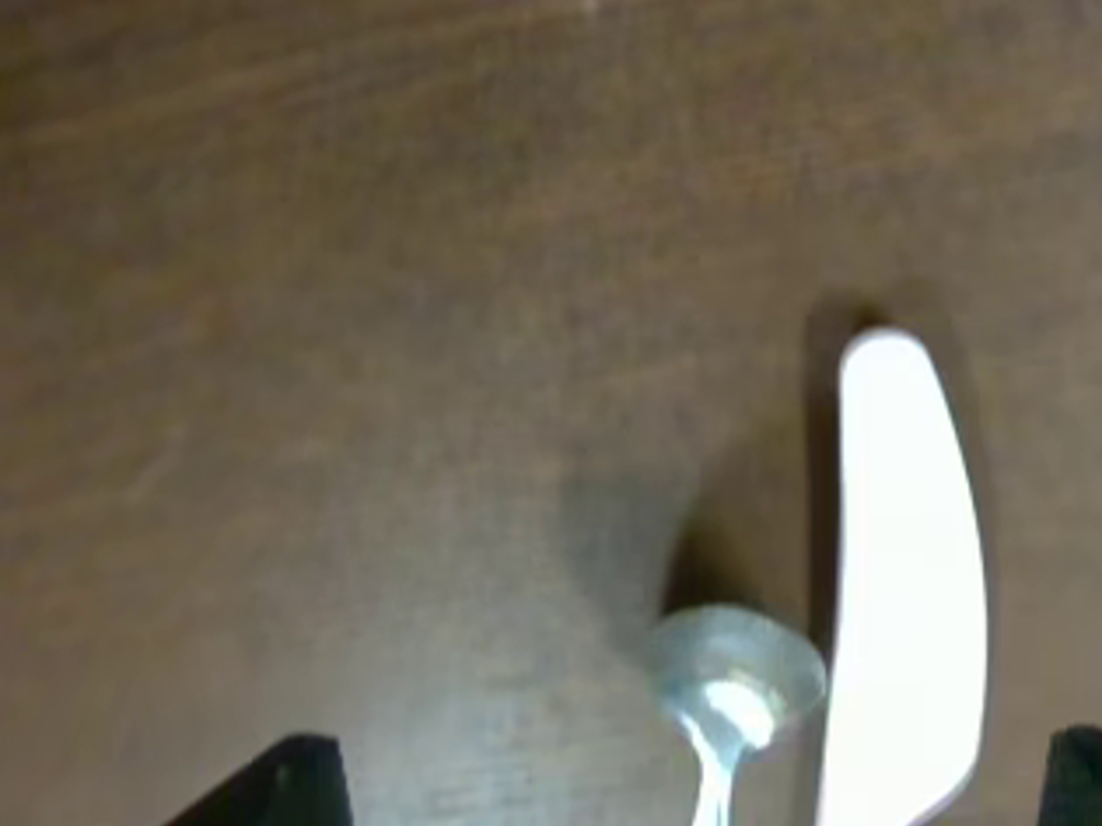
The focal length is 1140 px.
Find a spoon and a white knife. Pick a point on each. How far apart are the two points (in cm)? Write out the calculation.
Spoon: at (736, 663), depth ≈ 16.9 cm
White knife: at (904, 712), depth ≈ 17.0 cm
Gap across the image ≈ 2.6 cm
Depth gap = 17.0 - 16.9 = 0.1 cm
Distance = √(gap across the image² + depth gap²) = √(2.6² + 0.1²) = 2.6 cm
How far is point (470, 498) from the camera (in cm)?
16.7
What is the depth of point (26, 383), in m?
0.168
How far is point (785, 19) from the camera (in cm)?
13.9
